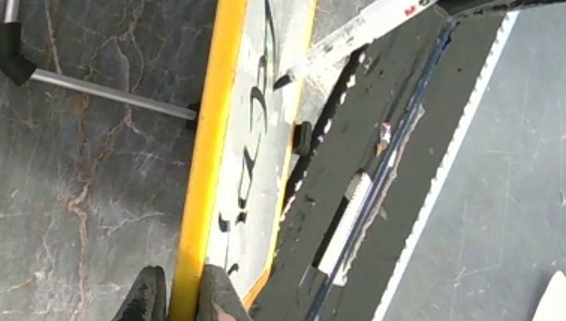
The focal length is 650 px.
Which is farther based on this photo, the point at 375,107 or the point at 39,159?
the point at 375,107

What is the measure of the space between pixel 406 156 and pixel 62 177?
0.25 meters

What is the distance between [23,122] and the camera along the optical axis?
0.866ft

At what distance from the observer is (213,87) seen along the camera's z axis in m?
0.13

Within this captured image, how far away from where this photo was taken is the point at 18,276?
0.877ft

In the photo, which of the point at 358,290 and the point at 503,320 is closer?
the point at 358,290

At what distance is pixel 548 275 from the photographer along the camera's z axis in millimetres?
621

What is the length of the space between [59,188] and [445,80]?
0.974 ft

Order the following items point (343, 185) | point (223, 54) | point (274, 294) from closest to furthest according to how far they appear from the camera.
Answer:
point (223, 54) < point (274, 294) < point (343, 185)

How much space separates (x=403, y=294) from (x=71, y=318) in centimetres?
25.6

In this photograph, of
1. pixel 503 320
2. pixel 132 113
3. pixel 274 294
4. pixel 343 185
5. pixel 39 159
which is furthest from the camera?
pixel 503 320

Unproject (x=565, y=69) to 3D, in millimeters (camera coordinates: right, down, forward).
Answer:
(240, -77, 604)

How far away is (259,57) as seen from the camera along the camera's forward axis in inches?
6.62

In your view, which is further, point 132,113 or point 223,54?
point 132,113

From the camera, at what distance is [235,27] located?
0.439 ft

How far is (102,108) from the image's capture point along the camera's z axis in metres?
0.29

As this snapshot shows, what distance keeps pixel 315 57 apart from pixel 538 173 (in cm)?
43.0

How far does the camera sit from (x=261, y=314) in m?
0.37

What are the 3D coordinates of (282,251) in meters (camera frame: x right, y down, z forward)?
(-0.002, 0.054, 0.382)

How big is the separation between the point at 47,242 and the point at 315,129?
177mm

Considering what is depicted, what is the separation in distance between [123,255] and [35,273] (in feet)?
0.15

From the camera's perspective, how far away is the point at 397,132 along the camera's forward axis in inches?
17.47

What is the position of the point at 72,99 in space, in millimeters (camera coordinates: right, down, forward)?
(-94, -27, 280)
